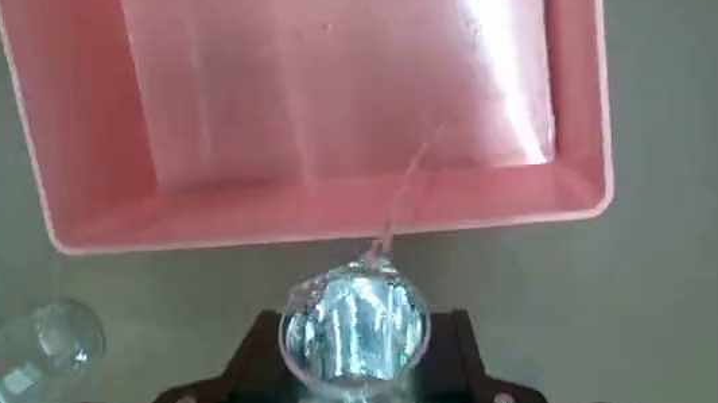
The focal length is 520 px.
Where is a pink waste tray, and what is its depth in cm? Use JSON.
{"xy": [245, 23], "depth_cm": 36.9}
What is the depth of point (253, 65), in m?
0.373
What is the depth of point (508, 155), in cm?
36.1
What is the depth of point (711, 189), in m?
0.349
